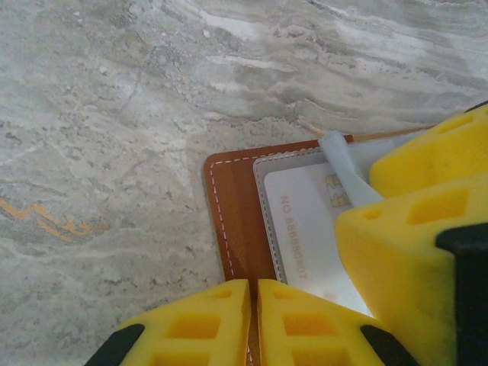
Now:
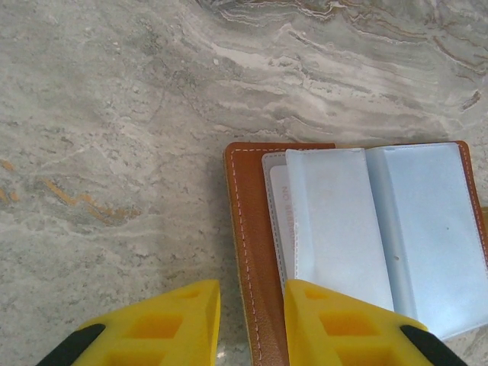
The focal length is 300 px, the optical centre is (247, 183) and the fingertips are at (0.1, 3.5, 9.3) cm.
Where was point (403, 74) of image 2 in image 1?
[446, 43]
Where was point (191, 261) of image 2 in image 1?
[177, 287]
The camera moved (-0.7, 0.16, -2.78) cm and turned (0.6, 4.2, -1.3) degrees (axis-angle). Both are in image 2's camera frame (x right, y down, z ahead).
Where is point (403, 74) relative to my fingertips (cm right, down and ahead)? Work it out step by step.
Match in image 1: (446, 43)
Lens distortion: small
With the camera's turn undone = (446, 43) rotated by (-0.6, -4.2, 1.3) degrees = (418, 57)
Shift in y = 57 - 74 = -17 px
Pixels from centre = 57 - 183 = -126 px
Depth = (focal length * move down - pixels from centre * move ahead) / shift = (300 * 0.16 - (-126) * (-2.78)) / (-17) = (48 - 350.28) / (-17) = -302.28 / (-17) = 17.8 cm
Right of the camera: about 9.4 cm
Down from the camera: about -6.6 cm
Offset = (right, down, depth) - fingertips = (9.4, -6.6, 17.8) - (0.1, 3.5, 9.3) = (9.3, -10.1, 8.5) cm
Would the fingertips close on that exact spot? no
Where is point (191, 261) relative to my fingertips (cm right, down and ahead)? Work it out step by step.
Match in image 1: (177, 287)
Lens distortion: small
With the camera's turn undone = (177, 287) rotated by (-0.6, -4.2, 1.3) degrees = (151, 291)
Shift in x = 151 - 191 = -40 px
Pixels from centre = 151 - 247 = -96 px
Depth = (focal length * move right - pixels from centre * move ahead) / shift = (300 * (-0.7) - (-96) * (-2.78)) / (-40) = (-210 - 266.88) / (-40) = -476.88 / (-40) = 11.9 cm
Right of the camera = (x - centre x) * depth / focal length = (191 - 247) * 11.9 / 300 = -2.2 cm
Down from the camera = (y - centre y) * depth / focal length = (261 - 183) * 11.9 / 300 = 3.1 cm
Offset = (right, down, depth) - fingertips = (-2.2, 3.1, 11.9) - (0.1, 3.5, 9.3) = (-2.3, -0.4, 2.6) cm
Would the fingertips close on that exact spot? no
